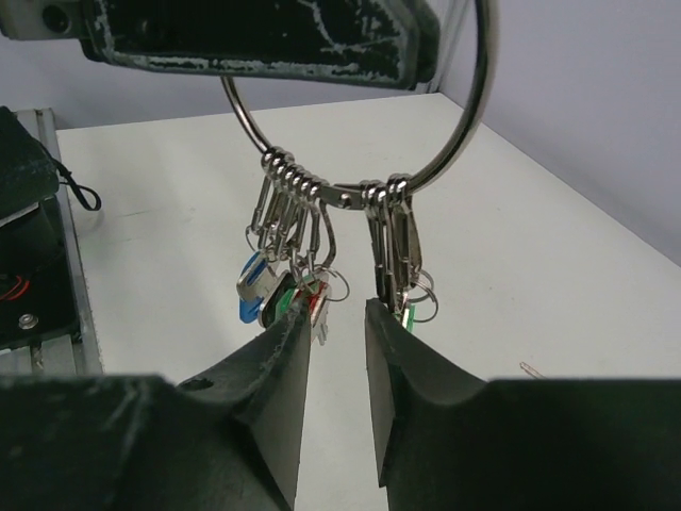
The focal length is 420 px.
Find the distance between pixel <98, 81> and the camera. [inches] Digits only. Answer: 23.7
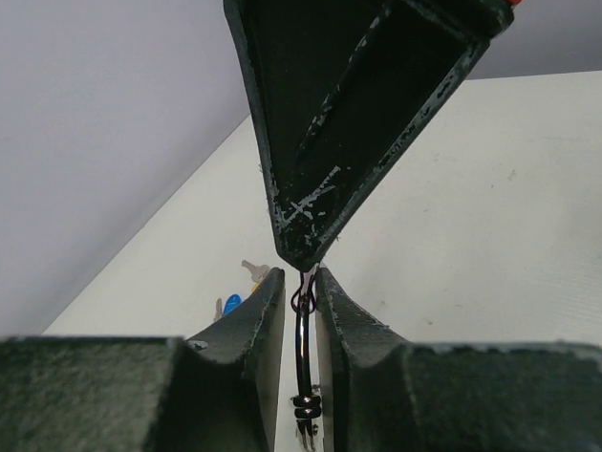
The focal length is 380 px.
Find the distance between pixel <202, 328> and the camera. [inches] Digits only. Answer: 17.3
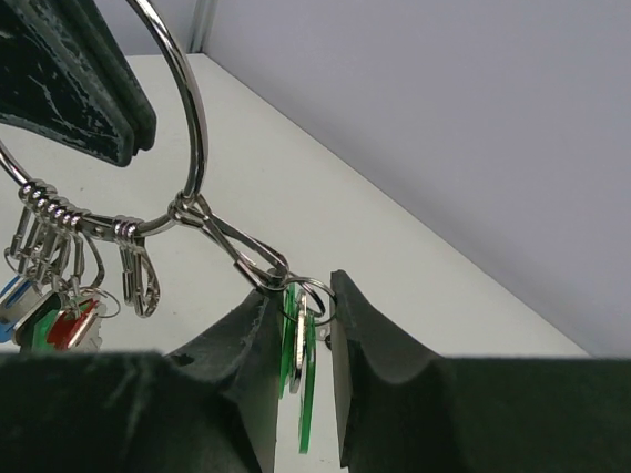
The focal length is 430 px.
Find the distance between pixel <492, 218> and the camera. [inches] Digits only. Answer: 26.9
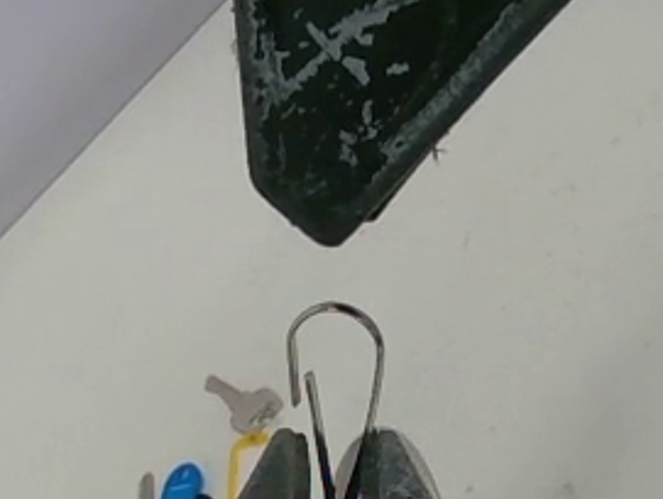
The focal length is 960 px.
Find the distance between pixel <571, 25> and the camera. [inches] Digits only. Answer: 22.5
